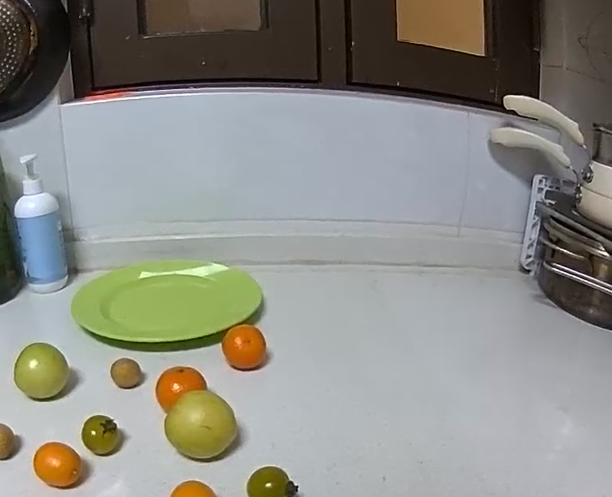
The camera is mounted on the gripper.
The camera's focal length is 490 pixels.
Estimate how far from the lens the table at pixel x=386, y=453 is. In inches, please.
13.9 in
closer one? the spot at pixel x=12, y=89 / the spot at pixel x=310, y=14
The spot at pixel x=12, y=89
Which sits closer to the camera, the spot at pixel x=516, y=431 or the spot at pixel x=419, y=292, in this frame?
The spot at pixel x=516, y=431
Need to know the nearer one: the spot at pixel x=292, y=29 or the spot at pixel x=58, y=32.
The spot at pixel x=58, y=32
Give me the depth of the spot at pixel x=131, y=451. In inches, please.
12.8 in
